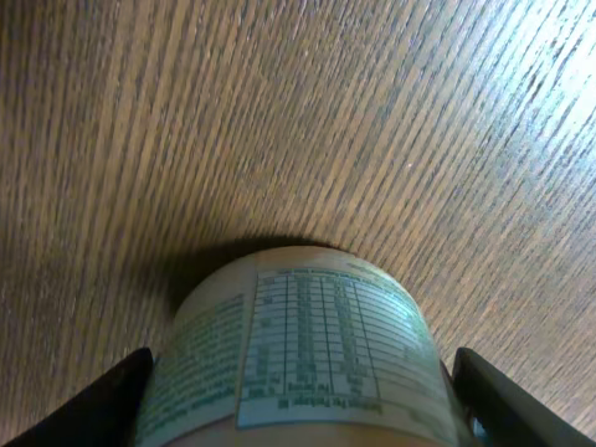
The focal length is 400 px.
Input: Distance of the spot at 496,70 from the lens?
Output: Close to 8.3 centimetres.
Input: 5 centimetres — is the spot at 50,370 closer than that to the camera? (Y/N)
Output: N
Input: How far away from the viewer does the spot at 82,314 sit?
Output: The camera is 10.7 centimetres from the spot at 82,314.
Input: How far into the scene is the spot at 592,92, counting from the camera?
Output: Roughly 8.5 centimetres.
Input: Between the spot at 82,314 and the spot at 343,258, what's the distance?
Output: approx 7.0 centimetres
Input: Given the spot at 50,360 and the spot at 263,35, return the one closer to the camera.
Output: Should be the spot at 263,35.
